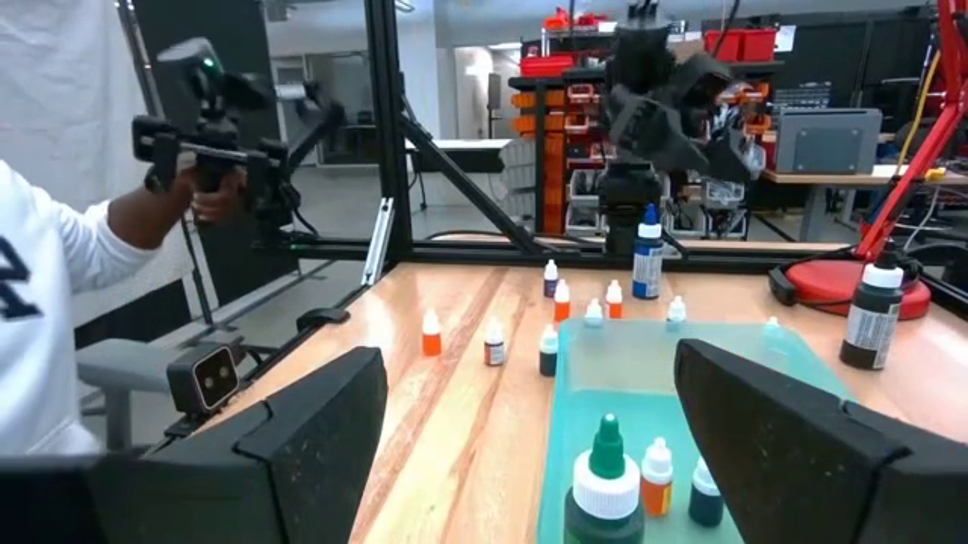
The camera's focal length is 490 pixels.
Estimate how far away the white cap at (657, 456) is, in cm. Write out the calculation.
Real span ≈ 2.6 cm
Endpoints: (657, 438), (657, 484)
Span in the image = 484 − 438 = 46 px
Depth = focal length × real span / span in the image = 490 × 2.6 / 46 = 27.7 cm
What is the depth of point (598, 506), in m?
0.206
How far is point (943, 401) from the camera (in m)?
0.399
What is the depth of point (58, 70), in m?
1.792
